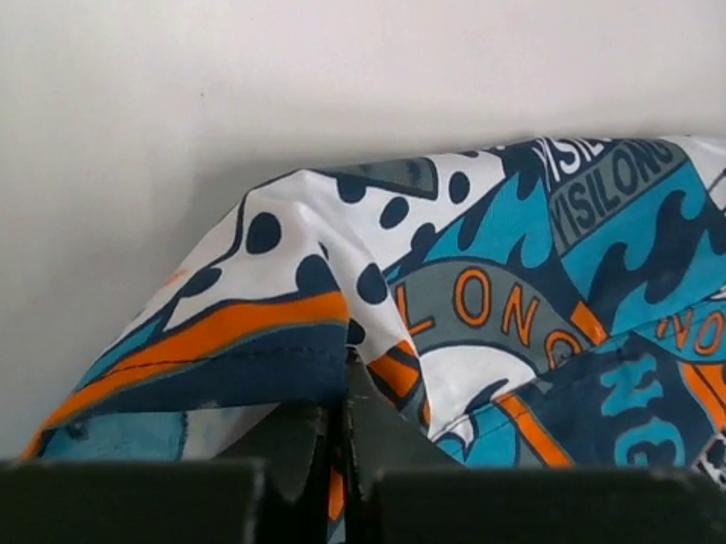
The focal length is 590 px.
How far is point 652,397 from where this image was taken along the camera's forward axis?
0.24m

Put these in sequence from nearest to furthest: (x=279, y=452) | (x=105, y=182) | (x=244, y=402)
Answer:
(x=279, y=452), (x=244, y=402), (x=105, y=182)

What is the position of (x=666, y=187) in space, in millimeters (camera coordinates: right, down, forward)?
(126, -35, 251)

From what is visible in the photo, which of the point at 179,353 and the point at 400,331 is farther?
the point at 400,331

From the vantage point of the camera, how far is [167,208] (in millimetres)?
150

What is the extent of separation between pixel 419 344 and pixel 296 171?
2.84 inches

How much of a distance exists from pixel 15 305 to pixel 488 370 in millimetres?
151

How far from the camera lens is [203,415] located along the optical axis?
0.11 m

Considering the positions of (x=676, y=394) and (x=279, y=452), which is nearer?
(x=279, y=452)

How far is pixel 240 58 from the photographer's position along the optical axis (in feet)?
0.54

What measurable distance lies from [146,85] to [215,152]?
0.077ft

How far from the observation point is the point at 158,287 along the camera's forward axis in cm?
14.8

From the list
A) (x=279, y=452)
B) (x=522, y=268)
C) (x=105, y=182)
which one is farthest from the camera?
(x=522, y=268)

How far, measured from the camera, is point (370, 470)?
7.6cm

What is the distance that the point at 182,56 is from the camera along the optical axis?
0.505ft

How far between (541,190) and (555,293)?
4.1 centimetres

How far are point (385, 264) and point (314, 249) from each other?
4.4cm

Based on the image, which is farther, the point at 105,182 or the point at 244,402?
the point at 105,182

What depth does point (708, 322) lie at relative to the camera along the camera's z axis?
0.851 ft

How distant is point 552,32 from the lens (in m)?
0.25

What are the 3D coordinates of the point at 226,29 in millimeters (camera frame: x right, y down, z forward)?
(-37, -66, 161)

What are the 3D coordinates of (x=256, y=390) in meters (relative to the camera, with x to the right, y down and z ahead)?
(-0.019, 0.022, 0.107)

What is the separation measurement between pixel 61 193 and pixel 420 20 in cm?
13.1
